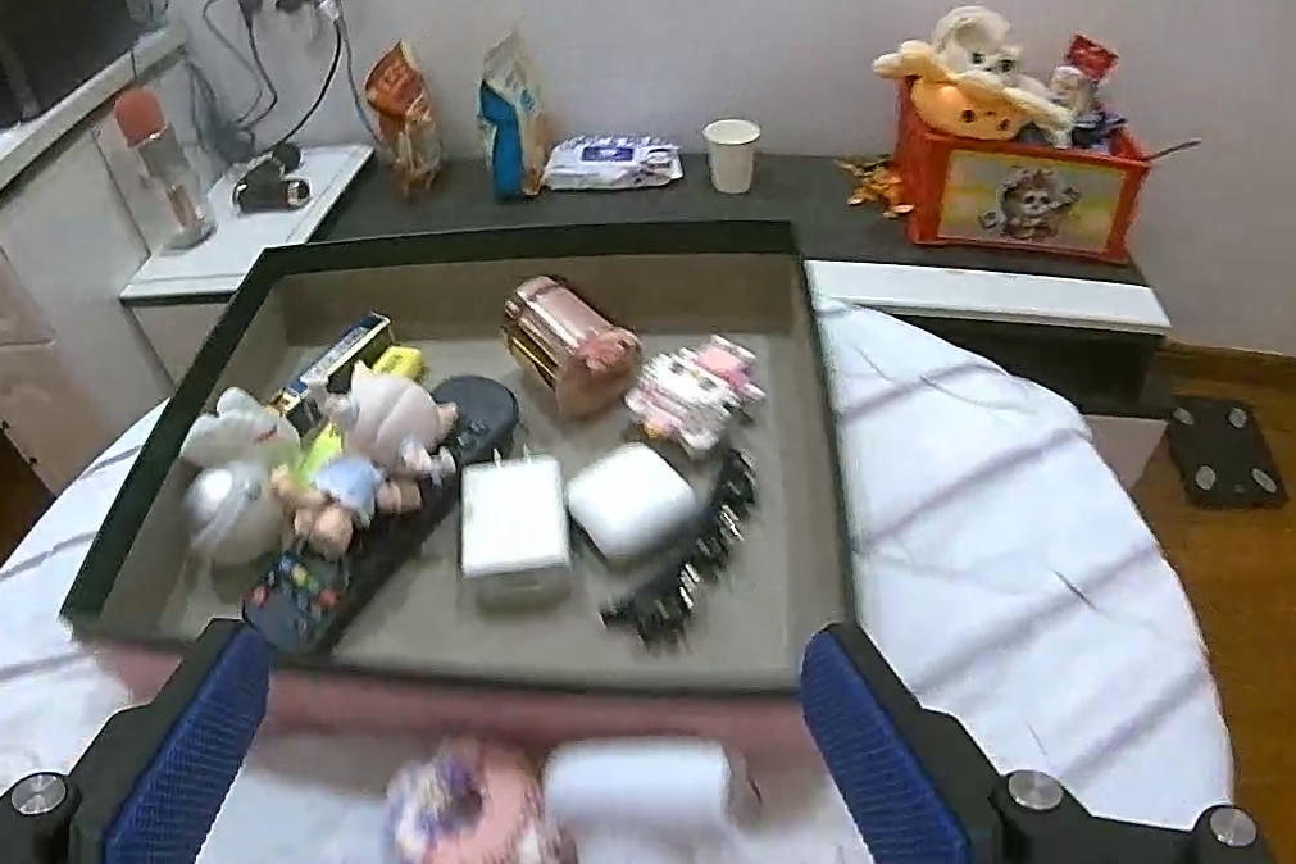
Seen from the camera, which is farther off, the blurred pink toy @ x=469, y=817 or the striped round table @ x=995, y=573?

The farther one is the striped round table.

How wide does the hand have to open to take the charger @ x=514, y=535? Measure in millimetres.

Best guess: 42 millimetres.

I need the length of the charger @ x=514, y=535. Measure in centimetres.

It comes to about 5.9 centimetres.

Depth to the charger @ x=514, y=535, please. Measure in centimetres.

Maybe 29.3 centimetres.

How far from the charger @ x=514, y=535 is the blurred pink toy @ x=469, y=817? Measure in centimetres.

10.6 centimetres

